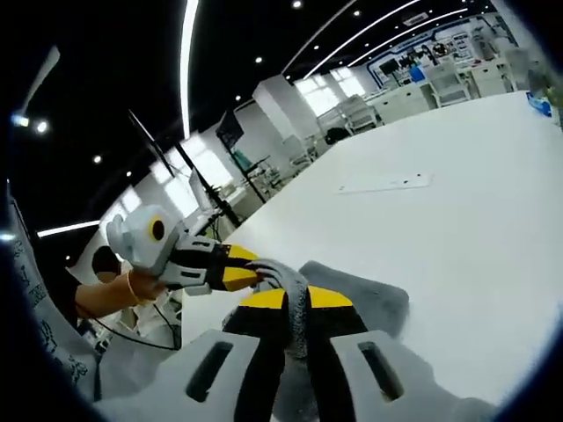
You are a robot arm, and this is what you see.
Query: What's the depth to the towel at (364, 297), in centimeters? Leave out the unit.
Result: 18.5
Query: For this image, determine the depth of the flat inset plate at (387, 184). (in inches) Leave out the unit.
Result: 15.0
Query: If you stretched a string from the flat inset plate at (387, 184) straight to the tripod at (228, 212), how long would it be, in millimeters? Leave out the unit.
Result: 872
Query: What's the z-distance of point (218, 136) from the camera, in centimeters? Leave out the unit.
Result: 199.6
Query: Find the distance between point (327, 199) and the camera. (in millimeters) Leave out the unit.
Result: 516
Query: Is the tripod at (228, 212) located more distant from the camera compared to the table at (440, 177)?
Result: yes
